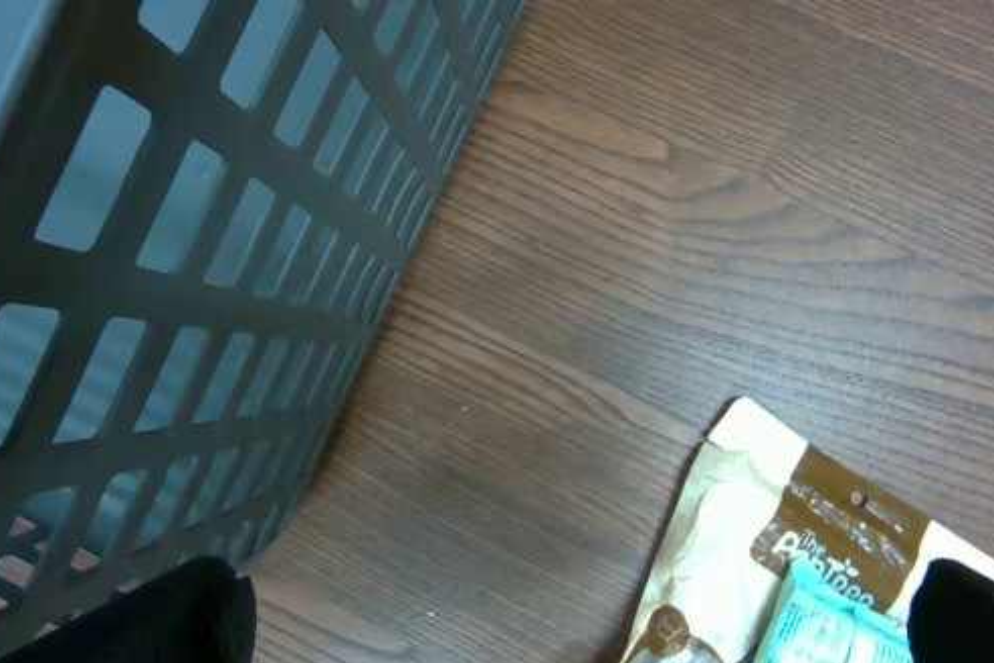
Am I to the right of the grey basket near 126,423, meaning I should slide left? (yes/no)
yes
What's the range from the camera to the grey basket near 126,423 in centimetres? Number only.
15.2
